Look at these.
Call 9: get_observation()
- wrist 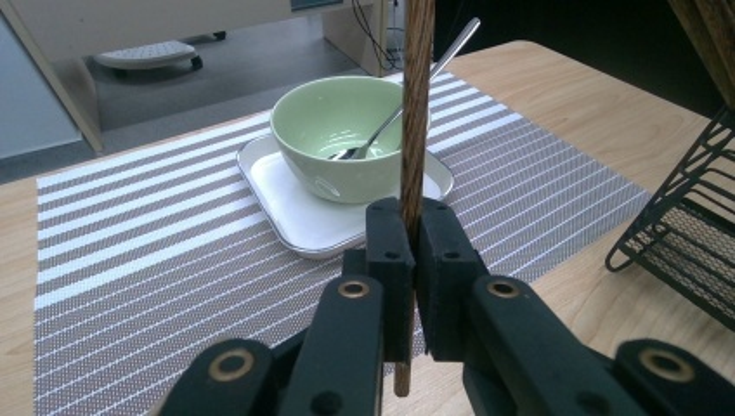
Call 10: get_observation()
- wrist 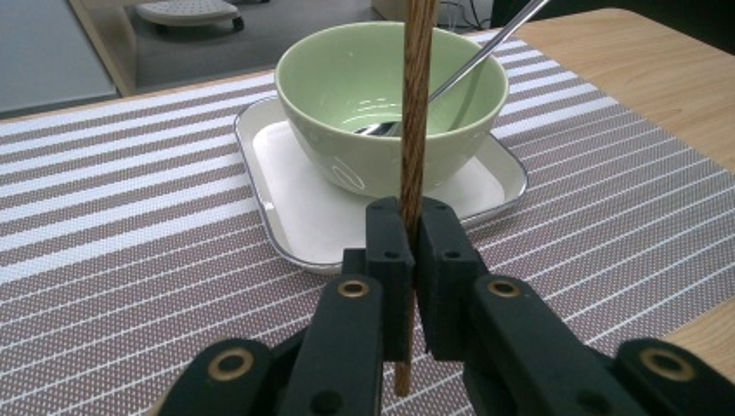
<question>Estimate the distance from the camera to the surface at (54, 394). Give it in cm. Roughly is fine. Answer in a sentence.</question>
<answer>That's 15cm.</answer>
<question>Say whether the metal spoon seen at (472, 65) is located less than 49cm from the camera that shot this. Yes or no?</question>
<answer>Yes.</answer>
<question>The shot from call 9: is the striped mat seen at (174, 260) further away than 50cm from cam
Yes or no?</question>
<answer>No.</answer>
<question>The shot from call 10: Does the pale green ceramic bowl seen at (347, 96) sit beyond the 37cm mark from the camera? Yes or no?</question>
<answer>No.</answer>
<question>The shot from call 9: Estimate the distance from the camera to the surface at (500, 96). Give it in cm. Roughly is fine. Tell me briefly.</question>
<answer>About 44cm from the camera.</answer>
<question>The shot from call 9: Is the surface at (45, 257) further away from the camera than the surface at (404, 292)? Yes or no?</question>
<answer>Yes.</answer>
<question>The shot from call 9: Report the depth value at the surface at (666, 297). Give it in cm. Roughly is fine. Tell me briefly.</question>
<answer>About 25cm.</answer>
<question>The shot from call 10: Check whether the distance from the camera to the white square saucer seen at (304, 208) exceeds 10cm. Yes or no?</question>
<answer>Yes.</answer>
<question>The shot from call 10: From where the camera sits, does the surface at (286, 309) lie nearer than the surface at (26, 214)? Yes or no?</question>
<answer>Yes.</answer>
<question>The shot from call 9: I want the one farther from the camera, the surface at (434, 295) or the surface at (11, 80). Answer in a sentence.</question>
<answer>My answer is the surface at (11, 80).</answer>
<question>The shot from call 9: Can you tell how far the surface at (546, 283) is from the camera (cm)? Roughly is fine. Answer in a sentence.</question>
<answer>It's about 26cm away.</answer>
